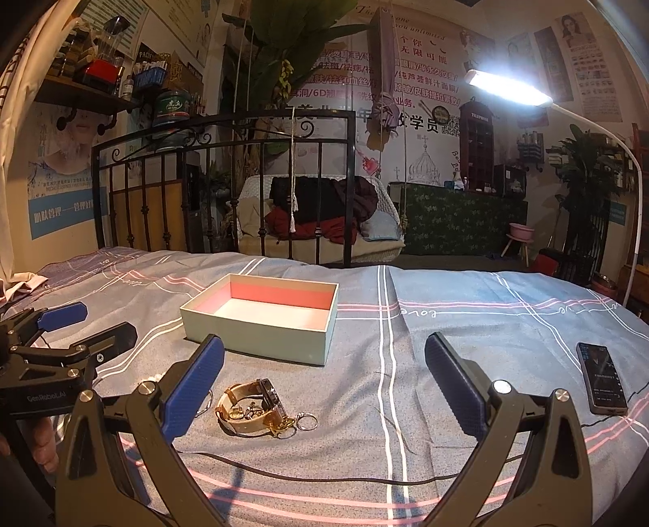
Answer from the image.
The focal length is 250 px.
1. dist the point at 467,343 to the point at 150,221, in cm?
119.6 centimetres
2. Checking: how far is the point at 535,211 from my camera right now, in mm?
2237 millimetres
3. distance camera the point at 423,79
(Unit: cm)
227.2 centimetres
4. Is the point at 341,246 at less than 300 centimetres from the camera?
yes
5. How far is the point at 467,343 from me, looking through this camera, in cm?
28.3 centimetres
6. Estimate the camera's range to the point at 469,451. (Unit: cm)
13.5 centimetres
